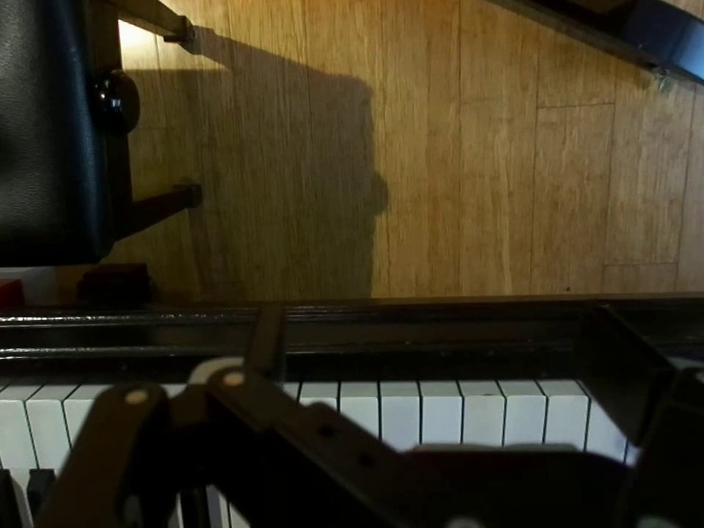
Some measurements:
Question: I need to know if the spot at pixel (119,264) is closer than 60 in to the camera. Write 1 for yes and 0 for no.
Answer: 1

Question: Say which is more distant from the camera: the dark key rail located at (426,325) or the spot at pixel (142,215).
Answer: The spot at pixel (142,215).

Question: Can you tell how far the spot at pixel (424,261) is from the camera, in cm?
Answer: 105.5 cm.

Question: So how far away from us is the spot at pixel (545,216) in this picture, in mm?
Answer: 1032 mm.

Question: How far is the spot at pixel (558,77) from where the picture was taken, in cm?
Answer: 97.9 cm.

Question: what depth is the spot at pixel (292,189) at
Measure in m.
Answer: 1.028 m.

